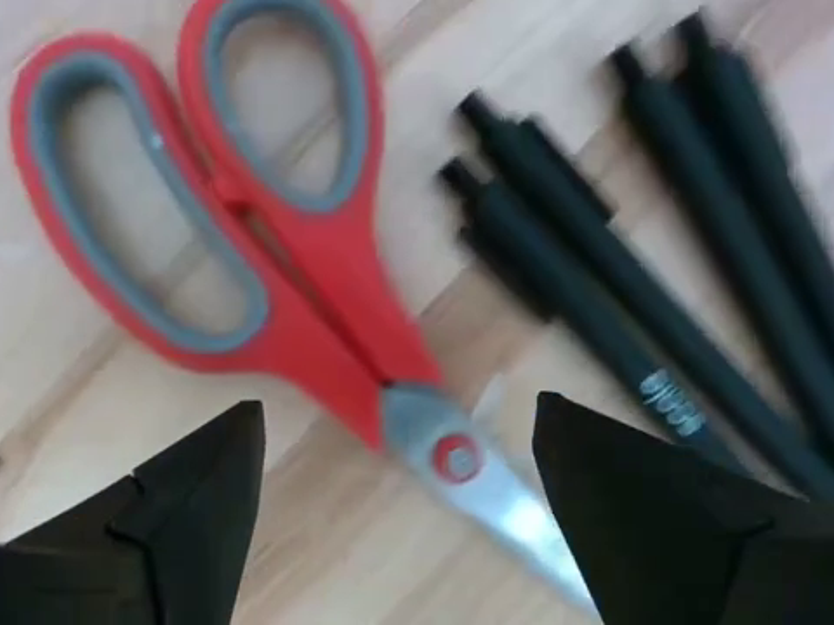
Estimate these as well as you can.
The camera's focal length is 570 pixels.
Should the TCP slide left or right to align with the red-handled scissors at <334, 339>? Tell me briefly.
The lateral correction needed for the red-handled scissors at <334, 339> is to the left.
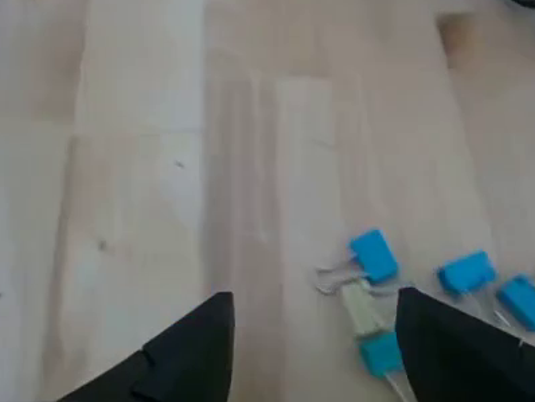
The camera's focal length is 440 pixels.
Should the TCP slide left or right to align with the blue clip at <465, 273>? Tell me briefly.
The lateral correction needed for the blue clip at <465, 273> is to the right.
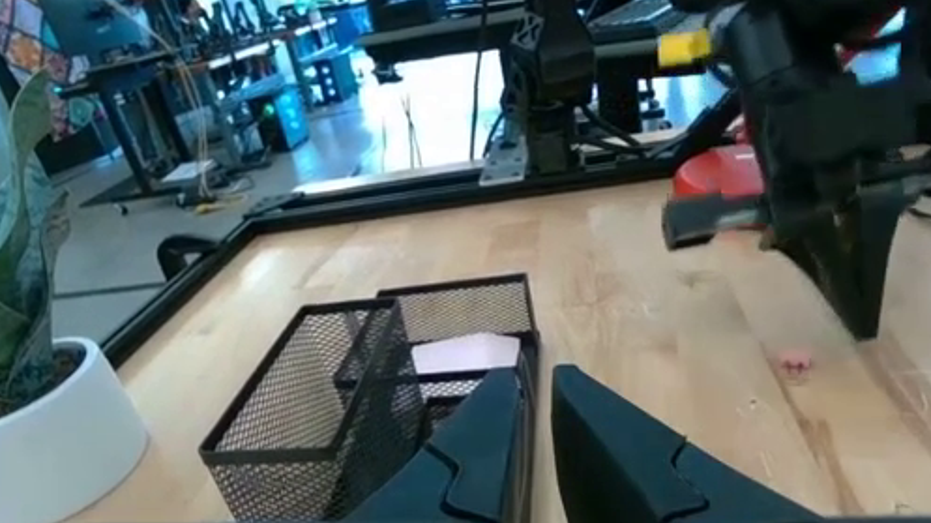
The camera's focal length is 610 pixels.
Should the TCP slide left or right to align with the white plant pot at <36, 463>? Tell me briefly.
The lateral correction needed for the white plant pot at <36, 463> is to the left.
